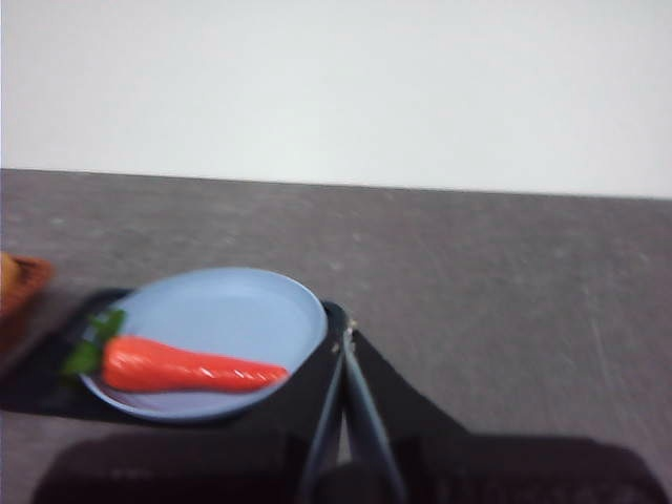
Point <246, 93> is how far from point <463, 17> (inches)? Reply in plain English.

A string stretched from point <463, 17> to point <246, 93> would measure 13.5 in.

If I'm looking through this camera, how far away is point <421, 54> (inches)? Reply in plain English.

Point <421, 54> appears at a camera distance of 27.6 in.

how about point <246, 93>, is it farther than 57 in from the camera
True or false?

false

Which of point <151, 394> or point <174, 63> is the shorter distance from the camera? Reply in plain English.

Checking point <151, 394> against point <174, 63>, the one with less depth is point <151, 394>.

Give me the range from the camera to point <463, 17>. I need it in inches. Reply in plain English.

Point <463, 17> appears at a camera distance of 26.5 in.

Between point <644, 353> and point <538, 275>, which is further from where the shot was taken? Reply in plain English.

Between point <538, 275> and point <644, 353>, the object deeper in the scene is point <538, 275>.

